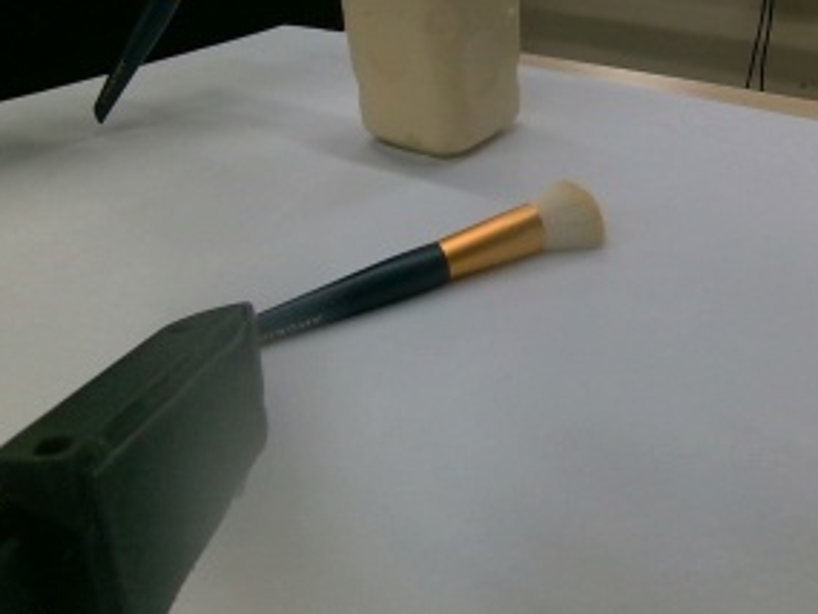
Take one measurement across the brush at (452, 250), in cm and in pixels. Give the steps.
Real size ≈ 13.0 cm
Edges: (299, 296), (599, 207)
Size in the image = √((599 − 299)² + (296 − 207)²) = 313 px
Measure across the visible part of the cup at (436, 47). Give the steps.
Real size ≈ 9.4 cm
Edges: (351, 47), (518, 47)
Size in the image = 518 − 351 = 167 px
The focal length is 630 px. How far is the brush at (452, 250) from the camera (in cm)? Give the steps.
Depth = focal length × real size ÷ size in the image = 630 × 13.0 ÷ 313 = 26.2 cm
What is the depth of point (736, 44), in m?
1.410
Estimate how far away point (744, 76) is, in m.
1.432
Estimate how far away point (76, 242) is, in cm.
30.6
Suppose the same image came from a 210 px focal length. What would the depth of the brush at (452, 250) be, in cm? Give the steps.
Depth = focal length × real size ÷ size in the image = 210 × 13.0 ÷ 313 = 8.7 cm
